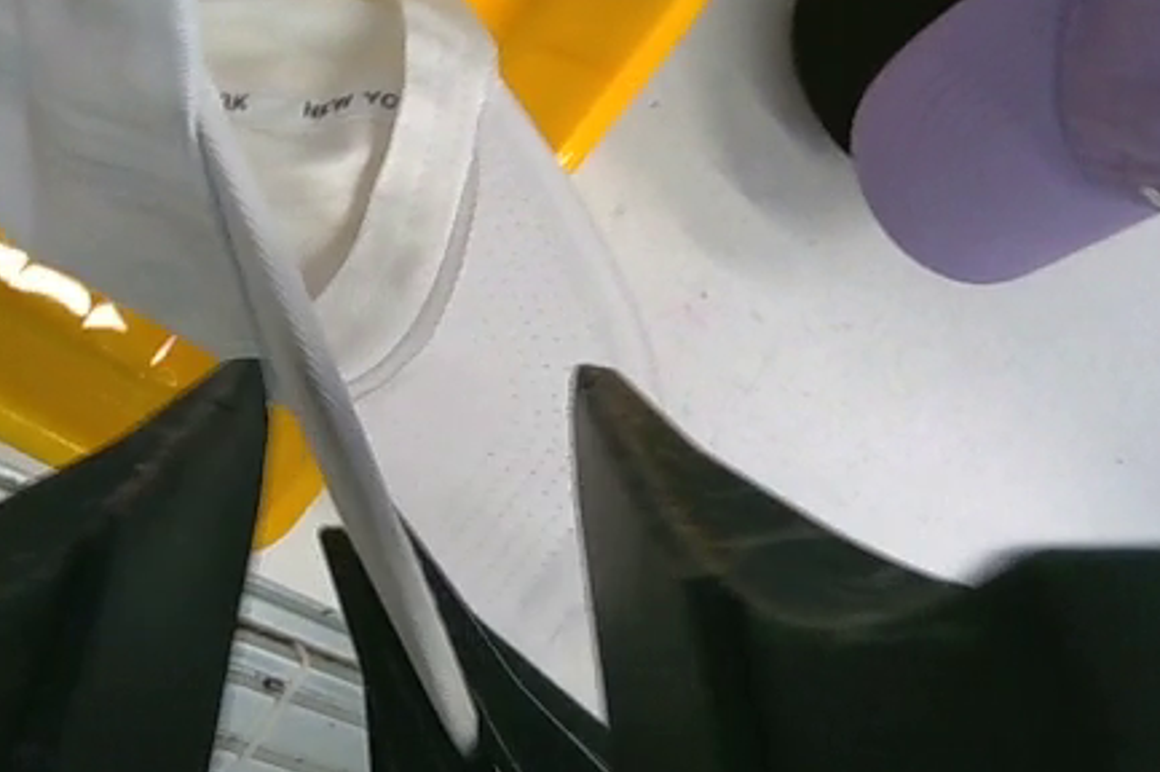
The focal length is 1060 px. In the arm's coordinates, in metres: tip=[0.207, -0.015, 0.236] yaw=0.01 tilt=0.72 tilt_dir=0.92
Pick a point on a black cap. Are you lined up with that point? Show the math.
Black cap: at (869, 44)
Going straight down, the gripper lands at: (116, 121)
Gap right in the image ~ 0.271 m
Gap up in the image ~ 0.013 m
Image right, in the arm's axes = (cos(yaw), sin(yaw)) = (cos(0.01), sin(0.01)) = (1.000, 0.010)
Image up, in the arm's axes = (-sin(yaw), cos(yaw)) = (-0.010, 1.000)
Move = gap right * image right + gap up * image up = 0.271 * (1.000, 0.010) + 0.013 * (-0.010, 1.000) = (0.271, 0.016) m
New position = tip + move = (0.207, -0.015) + (0.271, 0.016) = (0.478, 0.001) m
Length of the move = sqrt(0.271**2 + 0.016**2) = 0.271 m
Lined up (within 0.02 m)? 0.271 >= 0.02, so no
